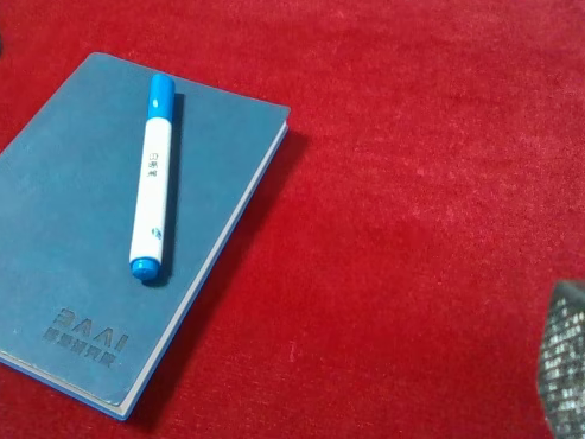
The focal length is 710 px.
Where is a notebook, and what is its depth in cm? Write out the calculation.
Position in the image: (52, 227)
Edges: (1, 360), (160, 73)
Size in pixels = √((160 - 1)² + (360 - 73)²) = 328 px
Real size ≈ 19.9 cm
Depth = focal length × real size / size in pixels = 710 × 19.9 / 328 = 43.1 cm
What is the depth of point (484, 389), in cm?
36.1
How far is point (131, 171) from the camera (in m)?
0.434
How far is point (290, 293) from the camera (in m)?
0.398
